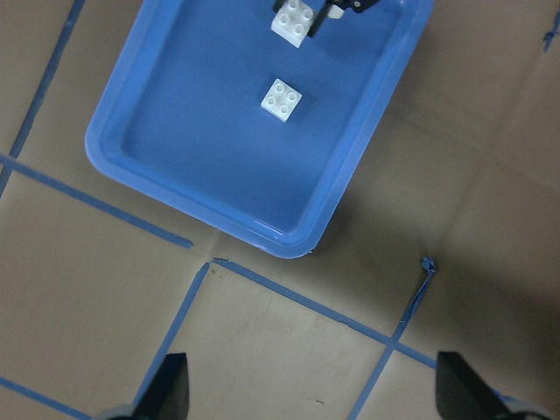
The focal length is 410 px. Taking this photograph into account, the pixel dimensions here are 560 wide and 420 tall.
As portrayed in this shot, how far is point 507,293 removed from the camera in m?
0.483

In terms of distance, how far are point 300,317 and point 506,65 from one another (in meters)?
0.370

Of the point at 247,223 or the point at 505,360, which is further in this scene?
the point at 505,360

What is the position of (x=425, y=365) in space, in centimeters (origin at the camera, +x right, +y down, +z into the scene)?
(17.2, 18.4, 48.6)

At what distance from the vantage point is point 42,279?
455 mm

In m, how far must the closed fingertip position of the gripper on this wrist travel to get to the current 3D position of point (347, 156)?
0.301

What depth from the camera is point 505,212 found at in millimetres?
473

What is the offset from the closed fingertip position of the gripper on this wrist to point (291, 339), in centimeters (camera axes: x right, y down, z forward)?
(-0.1, 9.2, 31.6)

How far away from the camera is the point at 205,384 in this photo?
476 millimetres

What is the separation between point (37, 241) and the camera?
0.451 meters

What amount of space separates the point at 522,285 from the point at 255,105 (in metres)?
0.378

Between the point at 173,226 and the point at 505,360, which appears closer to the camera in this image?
the point at 173,226

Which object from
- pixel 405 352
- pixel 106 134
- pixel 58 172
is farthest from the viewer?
pixel 405 352

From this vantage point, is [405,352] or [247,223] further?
[405,352]

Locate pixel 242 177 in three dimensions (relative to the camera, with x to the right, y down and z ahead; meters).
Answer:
(-0.044, -0.039, 0.454)

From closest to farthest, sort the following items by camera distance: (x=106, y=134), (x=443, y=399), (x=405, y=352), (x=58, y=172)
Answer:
(x=443, y=399) < (x=106, y=134) < (x=58, y=172) < (x=405, y=352)

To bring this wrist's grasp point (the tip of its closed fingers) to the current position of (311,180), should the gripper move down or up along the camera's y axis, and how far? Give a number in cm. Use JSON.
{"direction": "up", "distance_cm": 9.3}

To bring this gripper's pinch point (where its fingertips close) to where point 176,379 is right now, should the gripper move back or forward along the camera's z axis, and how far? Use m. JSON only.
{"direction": "back", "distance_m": 0.032}

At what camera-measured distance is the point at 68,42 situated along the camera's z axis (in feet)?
1.418

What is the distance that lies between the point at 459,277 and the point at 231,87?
34.2 cm

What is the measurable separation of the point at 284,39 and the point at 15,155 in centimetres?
31.9

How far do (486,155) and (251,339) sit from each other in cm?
34.5

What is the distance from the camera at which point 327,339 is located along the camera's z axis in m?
0.478

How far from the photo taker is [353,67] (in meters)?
0.448

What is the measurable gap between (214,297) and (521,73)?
1.419ft

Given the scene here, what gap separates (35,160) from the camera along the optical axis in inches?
17.42

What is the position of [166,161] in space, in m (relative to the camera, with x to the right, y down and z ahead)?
(-0.127, -0.055, 0.447)
